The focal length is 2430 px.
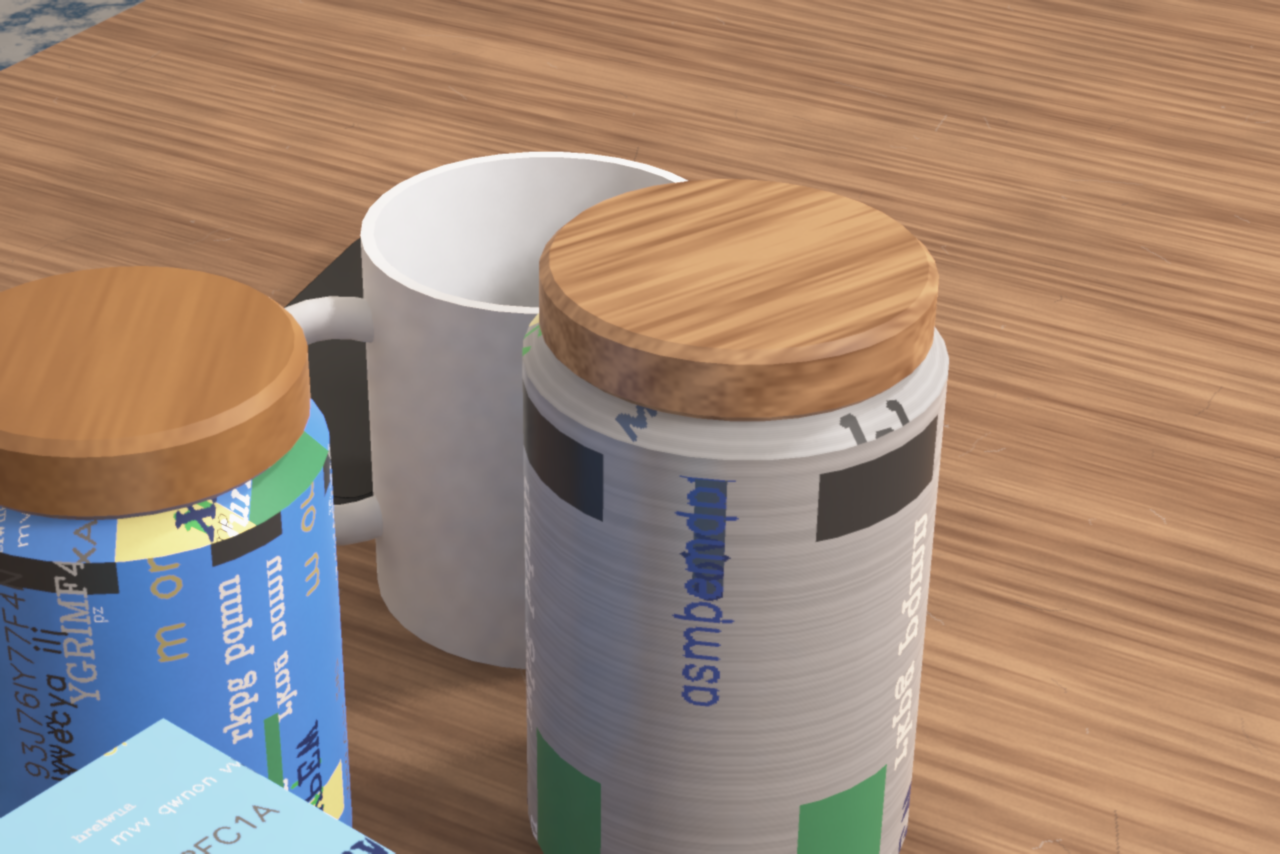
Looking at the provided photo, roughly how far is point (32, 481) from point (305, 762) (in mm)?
78

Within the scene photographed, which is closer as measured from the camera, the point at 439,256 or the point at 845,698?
the point at 845,698

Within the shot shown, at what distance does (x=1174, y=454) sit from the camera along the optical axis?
67.7 cm

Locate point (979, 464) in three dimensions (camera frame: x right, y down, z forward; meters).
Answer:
(0.094, 0.010, 0.671)

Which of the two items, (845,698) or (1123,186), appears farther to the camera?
(1123,186)

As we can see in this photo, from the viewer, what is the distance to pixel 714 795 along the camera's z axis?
1.578ft

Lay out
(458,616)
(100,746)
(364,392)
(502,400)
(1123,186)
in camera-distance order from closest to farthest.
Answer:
(100,746) < (502,400) < (458,616) < (364,392) < (1123,186)

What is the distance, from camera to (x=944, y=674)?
1.924 ft

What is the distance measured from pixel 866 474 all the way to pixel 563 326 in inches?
2.47

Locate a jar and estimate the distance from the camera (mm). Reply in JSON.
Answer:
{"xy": [728, 522], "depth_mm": 448}

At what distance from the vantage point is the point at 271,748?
0.422 metres

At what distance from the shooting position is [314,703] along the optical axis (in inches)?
16.91

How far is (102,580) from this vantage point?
1.283 ft

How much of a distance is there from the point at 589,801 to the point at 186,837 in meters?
0.193

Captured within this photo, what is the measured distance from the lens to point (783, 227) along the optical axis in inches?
18.88

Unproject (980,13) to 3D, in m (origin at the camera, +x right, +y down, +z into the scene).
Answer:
(0.136, -0.165, 0.970)

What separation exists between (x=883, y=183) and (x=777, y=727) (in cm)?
38.7

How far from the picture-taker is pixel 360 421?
2.199 feet
